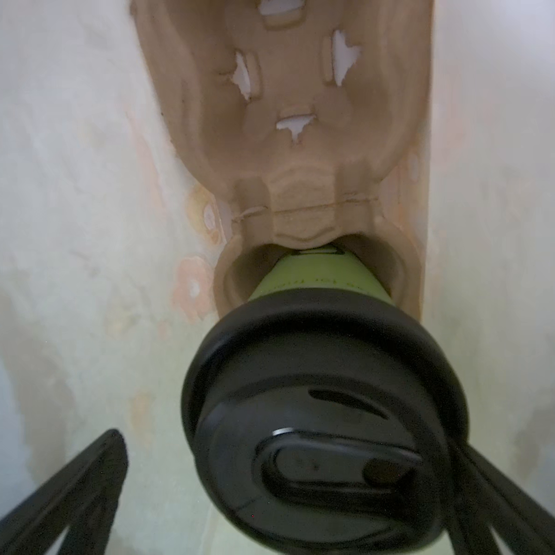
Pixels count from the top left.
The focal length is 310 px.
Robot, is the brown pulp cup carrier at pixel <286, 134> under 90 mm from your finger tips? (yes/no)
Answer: no
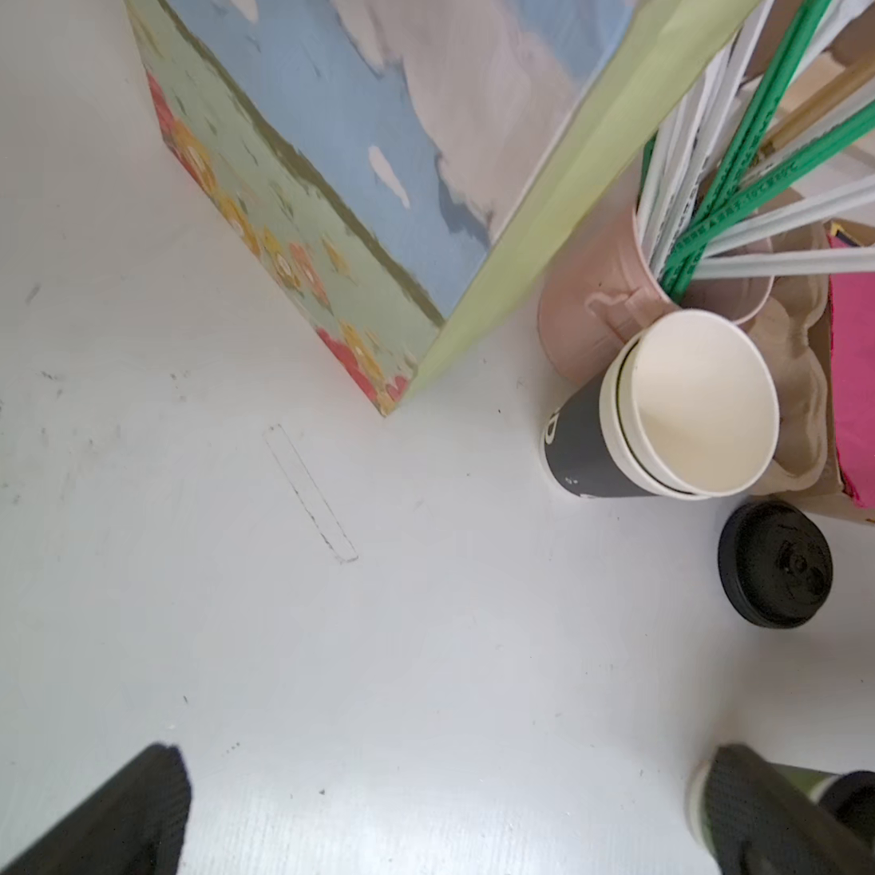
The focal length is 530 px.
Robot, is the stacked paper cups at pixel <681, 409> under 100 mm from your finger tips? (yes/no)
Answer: no
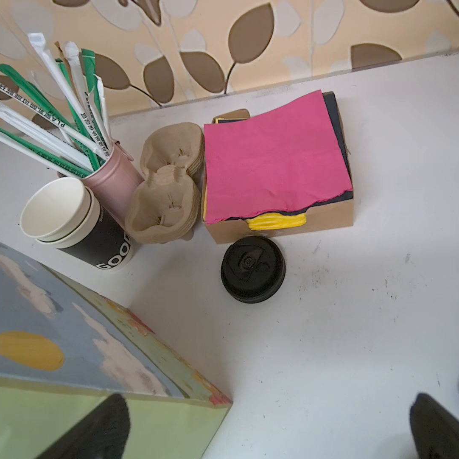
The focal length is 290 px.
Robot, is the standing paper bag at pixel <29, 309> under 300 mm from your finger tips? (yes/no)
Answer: yes
